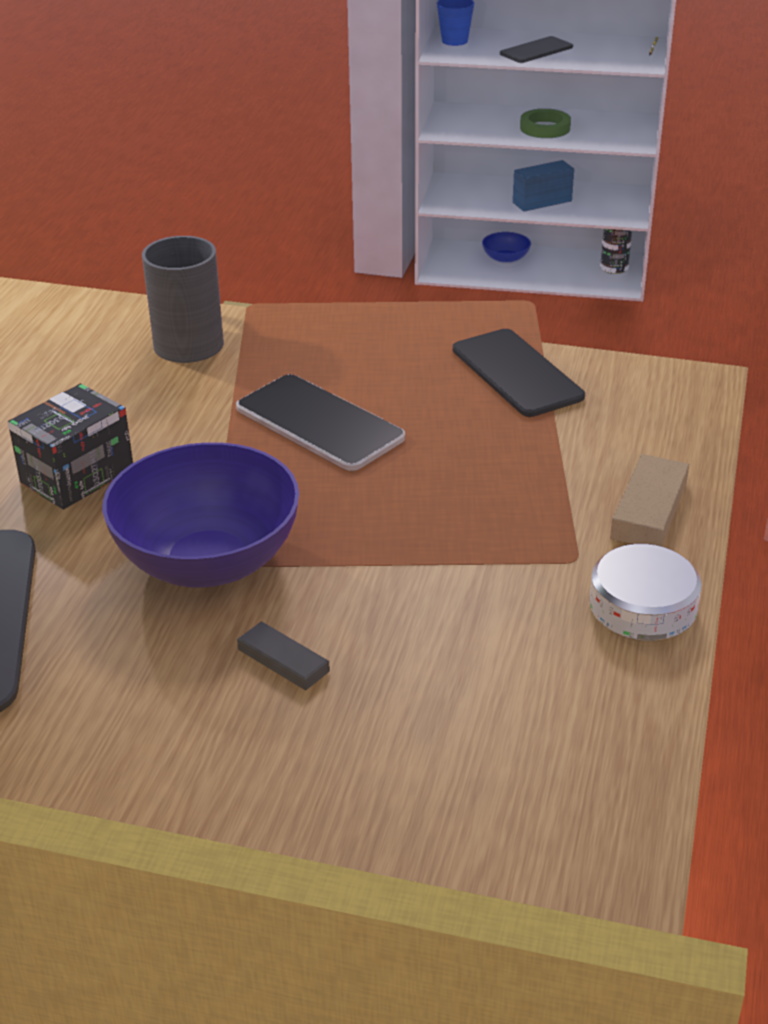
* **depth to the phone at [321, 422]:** 4.5ft
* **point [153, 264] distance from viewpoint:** 4.6ft
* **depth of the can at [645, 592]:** 3.7ft
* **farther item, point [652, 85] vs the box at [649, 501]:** point [652, 85]
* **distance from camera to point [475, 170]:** 11.1ft
